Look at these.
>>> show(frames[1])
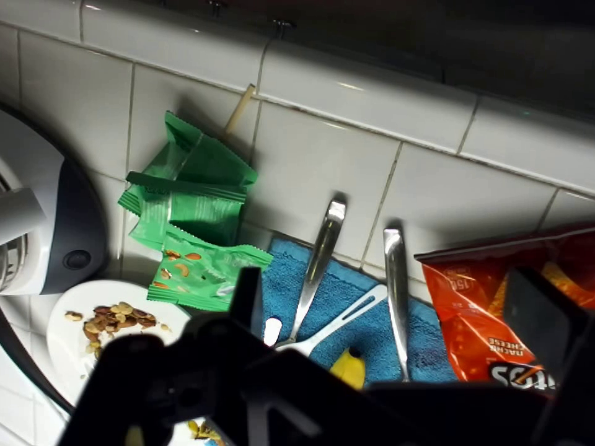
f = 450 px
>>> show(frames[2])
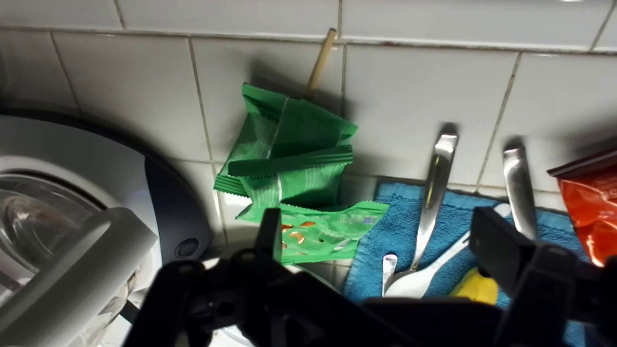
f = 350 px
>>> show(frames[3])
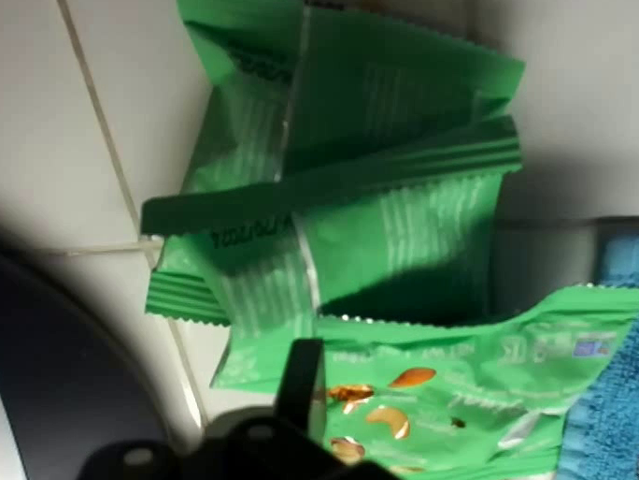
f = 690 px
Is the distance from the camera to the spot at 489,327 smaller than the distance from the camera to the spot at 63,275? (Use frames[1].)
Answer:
yes
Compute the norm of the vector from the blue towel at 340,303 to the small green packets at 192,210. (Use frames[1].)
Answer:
It comes to 5.8 in.
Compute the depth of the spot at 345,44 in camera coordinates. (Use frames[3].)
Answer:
Roughly 6.5 in from the viewpoint.
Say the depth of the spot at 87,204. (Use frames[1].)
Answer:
16.2 in.
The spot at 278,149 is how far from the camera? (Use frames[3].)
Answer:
Somewhere near 6.4 in.
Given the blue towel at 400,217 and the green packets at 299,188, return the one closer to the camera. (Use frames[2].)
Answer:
It's the green packets.
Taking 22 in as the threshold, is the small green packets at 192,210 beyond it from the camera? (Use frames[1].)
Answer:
no
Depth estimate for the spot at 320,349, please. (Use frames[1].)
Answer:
Depth: 16.3 in.
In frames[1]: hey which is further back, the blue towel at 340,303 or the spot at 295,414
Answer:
The blue towel at 340,303 is the farther one.
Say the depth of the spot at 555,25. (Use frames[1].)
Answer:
Around 35.4 in.
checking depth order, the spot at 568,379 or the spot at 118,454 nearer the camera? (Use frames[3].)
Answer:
I'd say the spot at 118,454.
